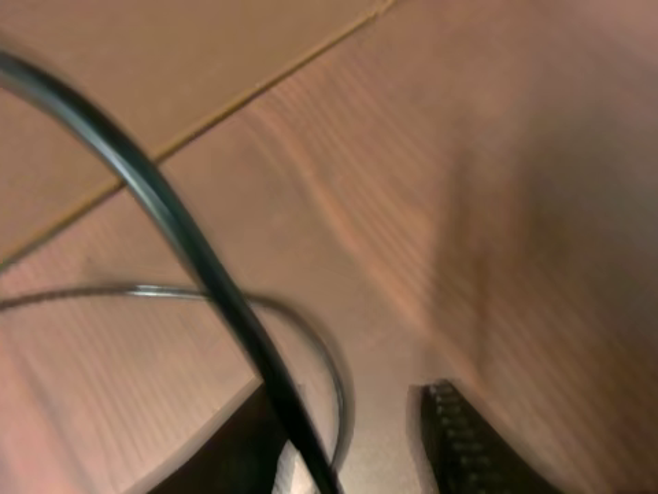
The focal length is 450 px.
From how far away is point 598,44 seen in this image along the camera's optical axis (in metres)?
0.289

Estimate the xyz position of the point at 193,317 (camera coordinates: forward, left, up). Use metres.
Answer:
(0.266, 0.079, -0.041)

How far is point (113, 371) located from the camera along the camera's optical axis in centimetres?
26.2

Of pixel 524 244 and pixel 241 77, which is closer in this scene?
pixel 524 244

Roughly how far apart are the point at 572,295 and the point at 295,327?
0.159 metres

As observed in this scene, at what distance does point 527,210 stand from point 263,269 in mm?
162

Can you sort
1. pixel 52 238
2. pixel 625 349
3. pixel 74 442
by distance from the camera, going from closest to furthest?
1. pixel 625 349
2. pixel 74 442
3. pixel 52 238

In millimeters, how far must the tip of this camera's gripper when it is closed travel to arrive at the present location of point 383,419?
155

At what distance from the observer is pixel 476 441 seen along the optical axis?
66 millimetres

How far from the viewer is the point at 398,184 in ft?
0.902

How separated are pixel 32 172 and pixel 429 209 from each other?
222mm

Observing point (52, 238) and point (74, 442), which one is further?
point (52, 238)

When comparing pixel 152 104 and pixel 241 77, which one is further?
pixel 241 77

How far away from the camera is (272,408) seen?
0.280 feet

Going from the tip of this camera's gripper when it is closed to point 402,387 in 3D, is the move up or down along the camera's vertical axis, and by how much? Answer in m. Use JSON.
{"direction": "down", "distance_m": 0.043}

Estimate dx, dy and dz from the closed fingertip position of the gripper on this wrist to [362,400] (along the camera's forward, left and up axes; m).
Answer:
(0.146, -0.013, -0.049)

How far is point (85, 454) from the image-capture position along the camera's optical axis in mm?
250

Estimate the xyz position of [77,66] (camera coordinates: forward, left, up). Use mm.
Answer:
(215, 118, 85)

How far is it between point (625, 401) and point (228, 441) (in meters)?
0.239

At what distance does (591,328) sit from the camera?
0.779 feet

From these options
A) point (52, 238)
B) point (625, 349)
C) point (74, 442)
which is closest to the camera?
point (625, 349)

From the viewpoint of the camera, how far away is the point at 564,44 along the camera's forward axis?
0.292 metres

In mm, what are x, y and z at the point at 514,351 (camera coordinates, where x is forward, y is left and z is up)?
(239, -102, -58)

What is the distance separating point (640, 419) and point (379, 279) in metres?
0.157

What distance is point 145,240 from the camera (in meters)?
0.283

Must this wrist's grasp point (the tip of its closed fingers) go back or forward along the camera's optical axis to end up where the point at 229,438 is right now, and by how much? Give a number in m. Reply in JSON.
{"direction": "back", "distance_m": 0.026}

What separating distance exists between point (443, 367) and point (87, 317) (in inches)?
8.30
